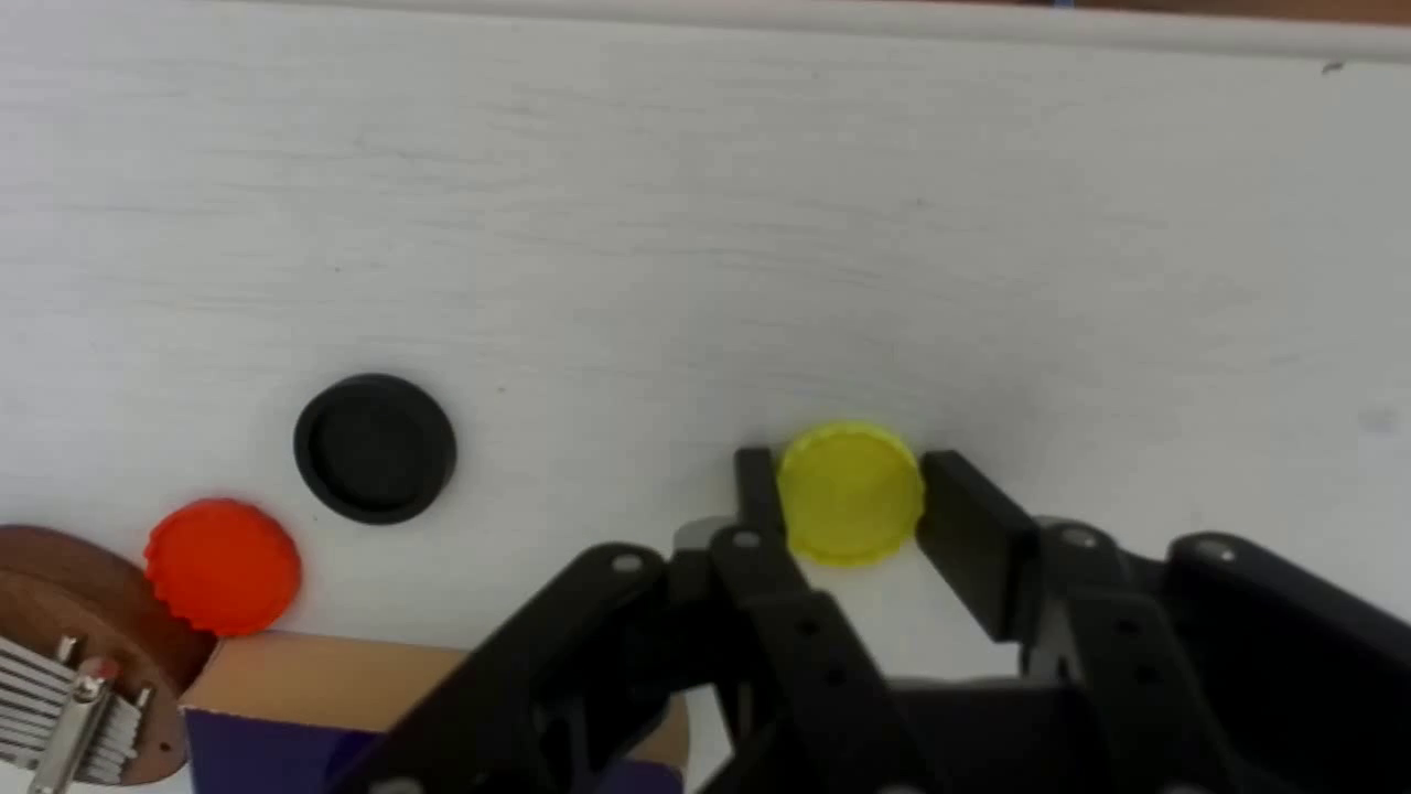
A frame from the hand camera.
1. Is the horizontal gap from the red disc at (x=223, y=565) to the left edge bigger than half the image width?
No.
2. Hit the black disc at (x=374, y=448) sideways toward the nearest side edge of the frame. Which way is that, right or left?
Left.
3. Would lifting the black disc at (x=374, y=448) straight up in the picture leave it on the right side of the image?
No.
